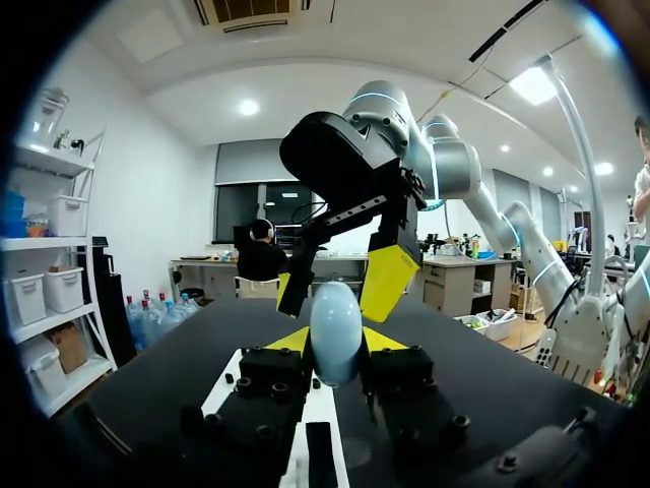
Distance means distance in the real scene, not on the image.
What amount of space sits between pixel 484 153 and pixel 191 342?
3970 mm

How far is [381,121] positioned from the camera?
19.9 cm

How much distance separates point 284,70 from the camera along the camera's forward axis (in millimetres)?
1371

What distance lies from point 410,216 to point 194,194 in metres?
3.41

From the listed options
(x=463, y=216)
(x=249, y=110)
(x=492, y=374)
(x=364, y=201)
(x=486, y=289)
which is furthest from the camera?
(x=463, y=216)

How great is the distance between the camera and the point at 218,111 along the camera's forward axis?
6.069ft

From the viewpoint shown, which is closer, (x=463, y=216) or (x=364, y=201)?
(x=364, y=201)

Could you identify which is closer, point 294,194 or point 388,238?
point 388,238

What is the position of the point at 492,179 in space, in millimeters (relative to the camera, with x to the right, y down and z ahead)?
(3063, -1343, 3193)

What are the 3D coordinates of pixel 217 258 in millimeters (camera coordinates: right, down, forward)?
(-1383, 123, 2258)

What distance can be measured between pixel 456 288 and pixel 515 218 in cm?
135.3

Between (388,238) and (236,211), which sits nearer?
(388,238)

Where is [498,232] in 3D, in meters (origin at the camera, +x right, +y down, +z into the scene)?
(0.506, -0.050, 0.523)

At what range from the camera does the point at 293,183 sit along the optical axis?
3.05 meters

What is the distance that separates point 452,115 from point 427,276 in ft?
6.14

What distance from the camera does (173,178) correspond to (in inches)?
81.07

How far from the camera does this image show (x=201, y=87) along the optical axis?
1.35 m

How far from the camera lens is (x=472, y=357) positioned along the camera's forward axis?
0.898ft

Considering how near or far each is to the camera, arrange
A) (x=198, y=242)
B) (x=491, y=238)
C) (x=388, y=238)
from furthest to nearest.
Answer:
(x=198, y=242)
(x=491, y=238)
(x=388, y=238)

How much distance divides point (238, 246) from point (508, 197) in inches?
196.61

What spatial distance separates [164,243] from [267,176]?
175.5cm

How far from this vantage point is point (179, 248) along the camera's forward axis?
2.32 metres

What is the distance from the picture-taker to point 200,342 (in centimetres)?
33.2
